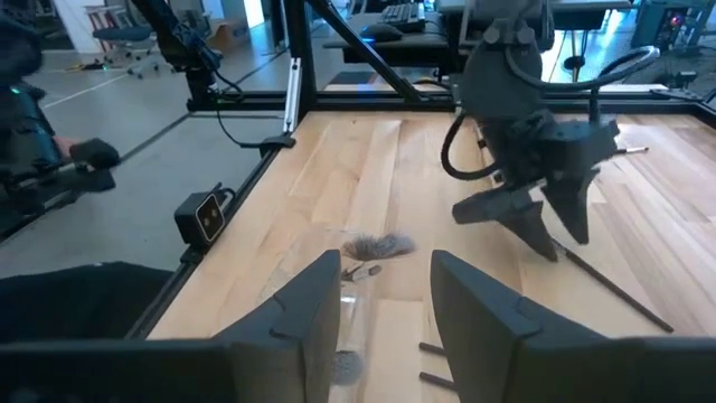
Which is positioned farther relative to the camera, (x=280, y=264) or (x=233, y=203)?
(x=233, y=203)

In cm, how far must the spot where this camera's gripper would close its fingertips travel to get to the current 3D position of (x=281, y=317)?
5.1

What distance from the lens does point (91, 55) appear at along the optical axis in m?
4.758

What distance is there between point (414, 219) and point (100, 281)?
0.504 m

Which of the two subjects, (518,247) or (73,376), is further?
(518,247)

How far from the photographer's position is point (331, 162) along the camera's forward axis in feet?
1.876

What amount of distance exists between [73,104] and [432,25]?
390.6 centimetres

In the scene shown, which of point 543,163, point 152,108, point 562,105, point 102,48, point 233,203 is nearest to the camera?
point 543,163

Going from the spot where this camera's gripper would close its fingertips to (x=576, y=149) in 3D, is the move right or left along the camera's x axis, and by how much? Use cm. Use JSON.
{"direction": "right", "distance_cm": 17.5}

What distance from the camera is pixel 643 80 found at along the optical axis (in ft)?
7.754

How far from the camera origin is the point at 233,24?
4.813 metres

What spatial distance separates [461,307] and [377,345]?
23.9cm

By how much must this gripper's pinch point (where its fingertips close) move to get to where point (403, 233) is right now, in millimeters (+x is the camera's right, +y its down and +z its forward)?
(45, 15, 312)

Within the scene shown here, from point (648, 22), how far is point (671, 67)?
5.873ft

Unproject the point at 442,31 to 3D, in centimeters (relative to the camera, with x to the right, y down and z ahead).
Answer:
(25.3, -49.7, 104.5)

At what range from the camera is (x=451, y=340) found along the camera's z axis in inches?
3.52

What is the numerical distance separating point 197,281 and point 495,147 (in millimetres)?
329

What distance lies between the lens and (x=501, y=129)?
1.108 ft

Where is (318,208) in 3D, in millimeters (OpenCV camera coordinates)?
(-47, 6, 472)

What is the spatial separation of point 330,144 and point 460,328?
1.842 ft

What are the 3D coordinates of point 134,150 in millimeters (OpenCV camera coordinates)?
(-1554, -378, 2548)

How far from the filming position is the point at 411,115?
717 mm

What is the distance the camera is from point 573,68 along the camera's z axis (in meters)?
1.213

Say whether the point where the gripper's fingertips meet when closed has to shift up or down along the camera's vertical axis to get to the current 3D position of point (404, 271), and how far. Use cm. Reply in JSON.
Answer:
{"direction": "down", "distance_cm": 5.0}

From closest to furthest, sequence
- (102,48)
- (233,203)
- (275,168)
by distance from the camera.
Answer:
(233,203) < (275,168) < (102,48)

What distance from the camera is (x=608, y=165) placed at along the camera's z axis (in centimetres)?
52.3

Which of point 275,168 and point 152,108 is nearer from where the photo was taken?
point 275,168
